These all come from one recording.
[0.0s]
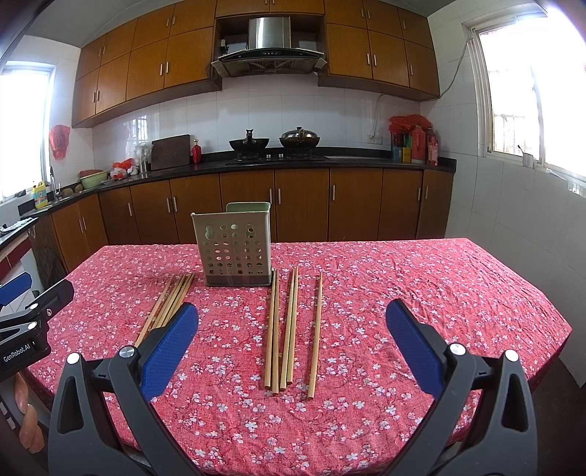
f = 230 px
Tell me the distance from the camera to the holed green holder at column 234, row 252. 38.4 cm
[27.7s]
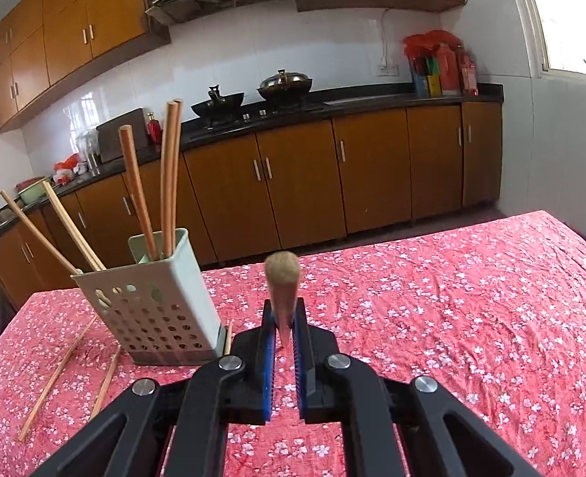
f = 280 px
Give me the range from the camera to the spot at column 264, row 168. 138.3 cm
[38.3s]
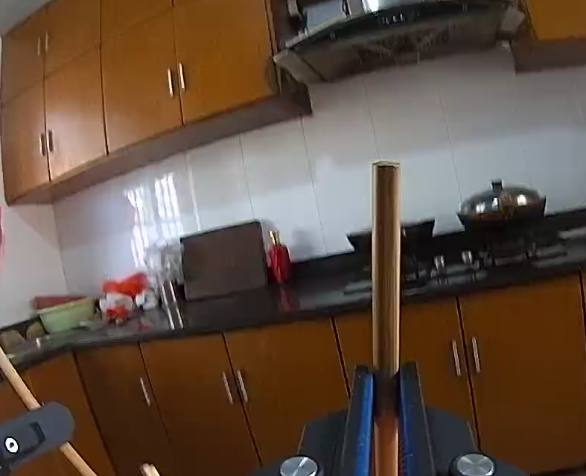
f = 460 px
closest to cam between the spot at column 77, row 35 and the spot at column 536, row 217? the spot at column 536, row 217
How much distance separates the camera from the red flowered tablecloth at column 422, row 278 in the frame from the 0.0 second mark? 41.6 cm
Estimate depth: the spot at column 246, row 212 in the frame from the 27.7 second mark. 148.5 cm
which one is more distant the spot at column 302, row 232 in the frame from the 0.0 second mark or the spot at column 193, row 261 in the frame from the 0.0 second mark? the spot at column 302, row 232 in the frame from the 0.0 second mark
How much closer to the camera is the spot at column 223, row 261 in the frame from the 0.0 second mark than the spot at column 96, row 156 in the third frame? 150.5 cm
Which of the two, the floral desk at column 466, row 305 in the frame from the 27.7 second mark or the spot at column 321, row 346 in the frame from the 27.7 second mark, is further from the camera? the floral desk at column 466, row 305 in the frame from the 27.7 second mark
